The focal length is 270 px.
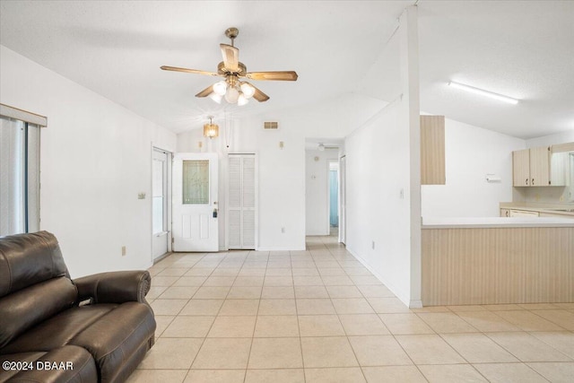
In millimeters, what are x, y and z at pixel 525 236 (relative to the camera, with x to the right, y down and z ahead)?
(2601, 490, 2928)

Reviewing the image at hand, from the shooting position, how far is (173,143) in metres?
5.36

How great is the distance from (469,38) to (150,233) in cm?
514

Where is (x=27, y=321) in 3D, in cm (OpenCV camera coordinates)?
(-151, 75, 155)

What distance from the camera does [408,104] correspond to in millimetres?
2844

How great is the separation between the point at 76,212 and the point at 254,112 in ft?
11.3

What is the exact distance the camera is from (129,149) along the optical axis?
387 centimetres

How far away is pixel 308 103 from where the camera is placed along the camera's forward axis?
18.1 feet

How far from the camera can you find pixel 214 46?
2795 millimetres

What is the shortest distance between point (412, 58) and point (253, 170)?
3510mm

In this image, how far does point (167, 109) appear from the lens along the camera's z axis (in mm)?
4199

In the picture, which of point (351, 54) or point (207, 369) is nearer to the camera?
point (207, 369)

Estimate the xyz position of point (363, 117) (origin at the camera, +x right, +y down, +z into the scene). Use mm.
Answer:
(1599, -1534, 5590)

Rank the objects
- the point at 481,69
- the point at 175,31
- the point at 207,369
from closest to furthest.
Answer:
1. the point at 207,369
2. the point at 175,31
3. the point at 481,69

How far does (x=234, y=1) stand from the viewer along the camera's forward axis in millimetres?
2250

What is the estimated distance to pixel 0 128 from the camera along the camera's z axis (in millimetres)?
2145

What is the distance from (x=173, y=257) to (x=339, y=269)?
3030mm

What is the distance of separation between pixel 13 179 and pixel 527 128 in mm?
7550

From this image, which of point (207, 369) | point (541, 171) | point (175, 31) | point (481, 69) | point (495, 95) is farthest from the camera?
point (541, 171)

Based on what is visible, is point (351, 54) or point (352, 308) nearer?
point (352, 308)

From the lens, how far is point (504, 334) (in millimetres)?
2318

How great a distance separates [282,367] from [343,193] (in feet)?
14.9
